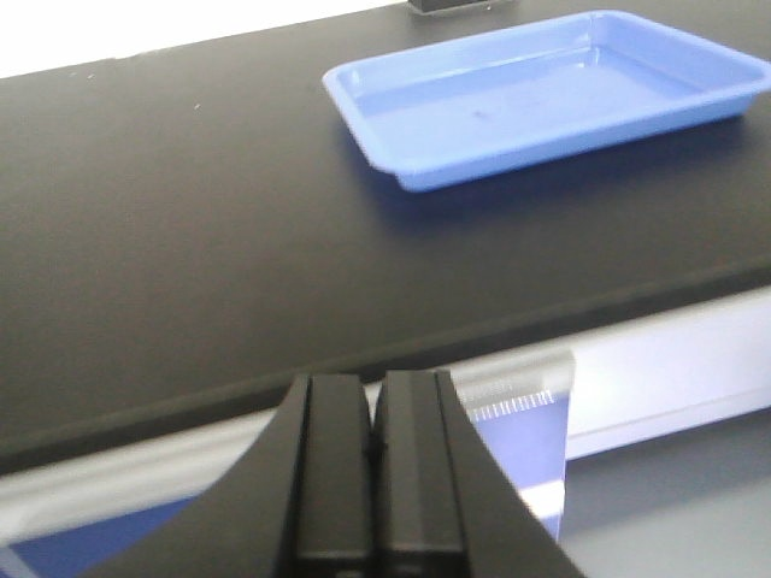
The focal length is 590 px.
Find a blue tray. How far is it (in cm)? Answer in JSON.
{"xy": [464, 108], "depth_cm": 54.6}
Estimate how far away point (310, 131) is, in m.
0.552
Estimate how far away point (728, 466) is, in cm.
103.3
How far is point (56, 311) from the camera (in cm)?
37.7
